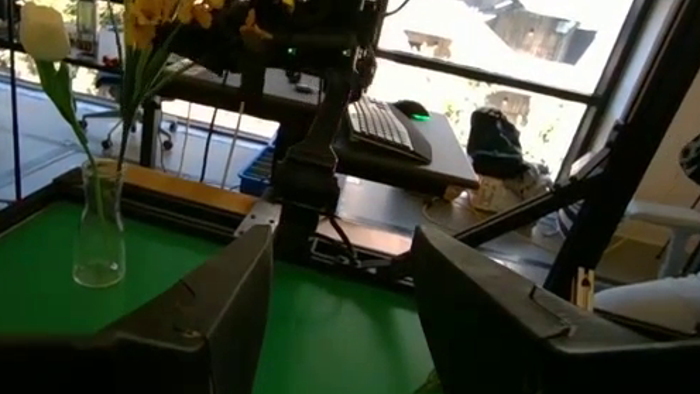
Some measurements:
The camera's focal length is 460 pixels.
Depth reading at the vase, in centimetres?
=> 51.1 cm
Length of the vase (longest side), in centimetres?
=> 14.8 cm
